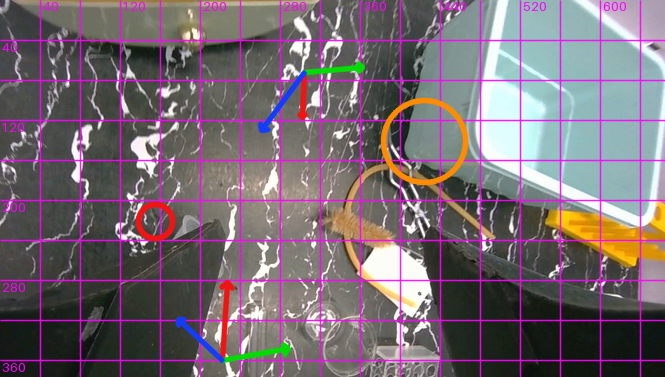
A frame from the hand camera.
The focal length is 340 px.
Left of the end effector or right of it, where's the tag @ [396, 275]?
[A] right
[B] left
[A]
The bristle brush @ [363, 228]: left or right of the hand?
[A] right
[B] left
[A]
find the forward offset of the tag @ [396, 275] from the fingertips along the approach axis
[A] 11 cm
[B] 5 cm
[A]
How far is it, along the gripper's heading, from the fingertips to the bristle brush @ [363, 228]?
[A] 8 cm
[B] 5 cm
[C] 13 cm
[C]
